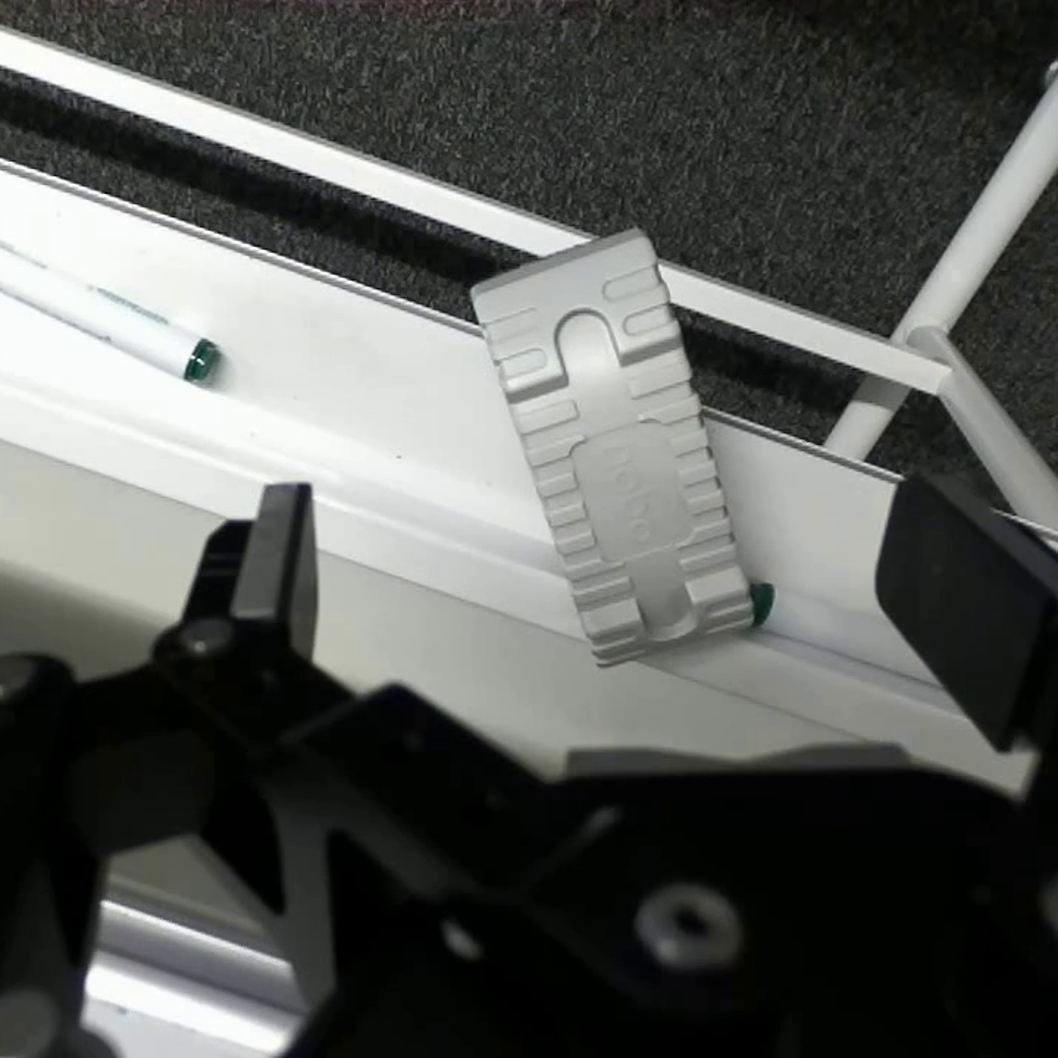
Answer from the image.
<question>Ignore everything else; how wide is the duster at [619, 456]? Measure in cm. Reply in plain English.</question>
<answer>For the duster at [619, 456], the width is 4.9 cm.</answer>
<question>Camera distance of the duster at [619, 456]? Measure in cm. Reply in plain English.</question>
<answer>In this image, the depth of the duster at [619, 456] is roughly 28.0 cm.</answer>
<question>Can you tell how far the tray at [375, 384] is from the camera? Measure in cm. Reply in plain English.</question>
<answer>The tray at [375, 384] lies at roughly 33.6 cm from the camera.</answer>
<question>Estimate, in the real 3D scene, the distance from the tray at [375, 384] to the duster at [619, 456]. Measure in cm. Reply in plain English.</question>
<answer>Measured in 3D, the distance from the tray at [375, 384] to the duster at [619, 456] is 9.5 cm.</answer>
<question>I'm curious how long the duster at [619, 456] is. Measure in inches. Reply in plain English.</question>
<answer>The object referred to as the duster at [619, 456] is roughly 4.7 in long.</answer>
